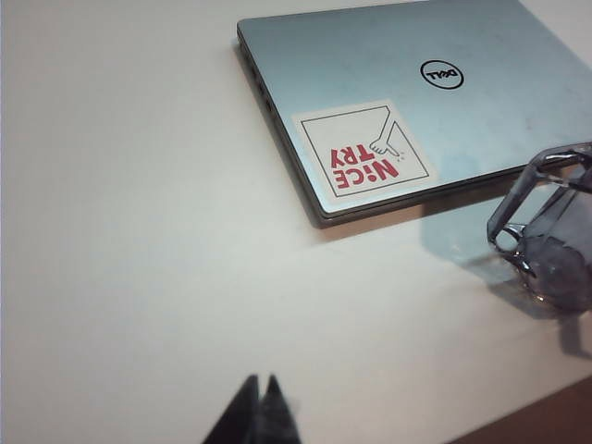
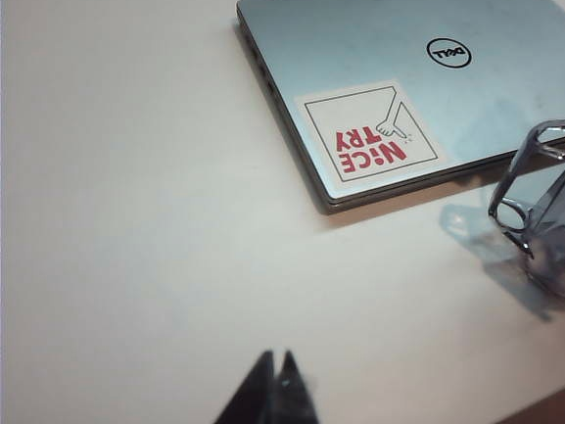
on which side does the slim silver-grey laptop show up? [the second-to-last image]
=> right
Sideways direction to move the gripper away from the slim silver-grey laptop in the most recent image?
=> left
